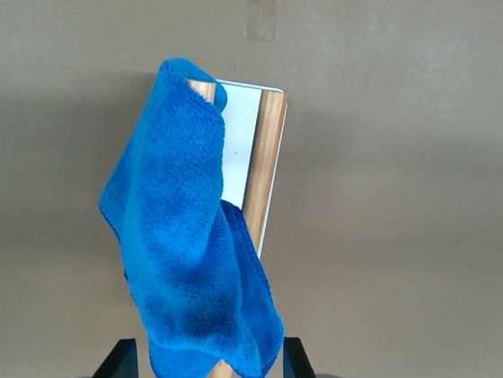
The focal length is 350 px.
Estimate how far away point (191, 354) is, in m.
0.205
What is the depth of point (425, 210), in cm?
34.0
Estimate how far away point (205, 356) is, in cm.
20.8
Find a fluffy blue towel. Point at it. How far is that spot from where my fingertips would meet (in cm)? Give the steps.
Where the fingertips would meet: pixel (210, 352), depth ≈ 16.4 cm
Fluffy blue towel: pixel (196, 279), depth ≈ 18.1 cm
Forward = object depth - fingertip depth = 18.1 - 16.4 = 1.7 cm
Right of the fingertips ≈ -0.8 cm
Down from the fingertips ≈ -3.2 cm
Total distance = sqrt(forward^2 + right^2 + down^2) = sqrt(1.7^2 + (-0.8)^2 + (-3.2)^2) = 3.7 cm
